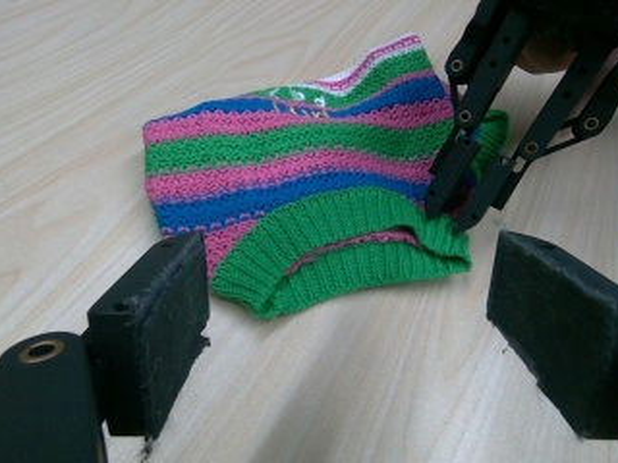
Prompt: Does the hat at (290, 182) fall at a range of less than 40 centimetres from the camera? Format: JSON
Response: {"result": true}

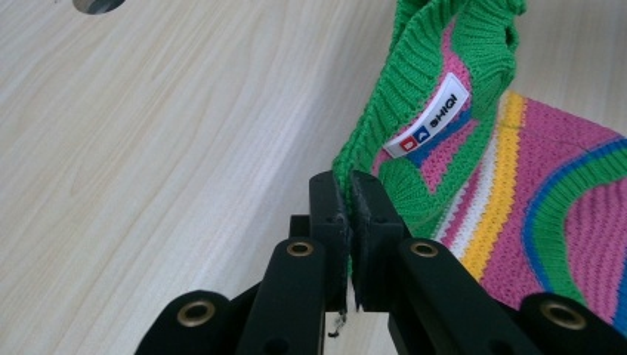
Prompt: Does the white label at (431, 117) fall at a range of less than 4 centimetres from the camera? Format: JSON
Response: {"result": false}

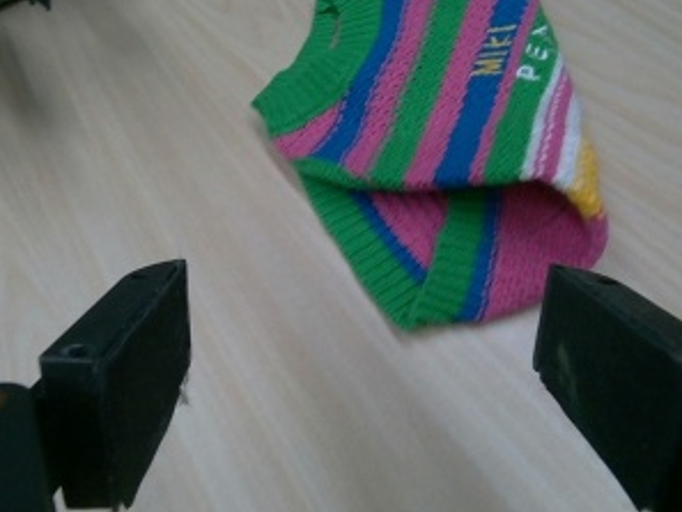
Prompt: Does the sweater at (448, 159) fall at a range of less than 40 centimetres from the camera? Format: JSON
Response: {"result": true}

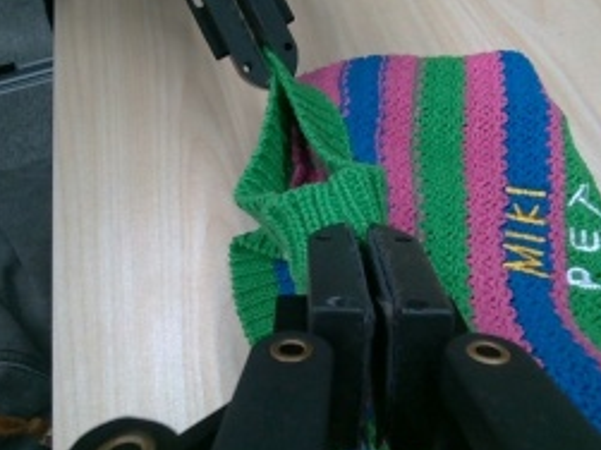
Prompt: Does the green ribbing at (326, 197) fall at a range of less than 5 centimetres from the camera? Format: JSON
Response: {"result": false}

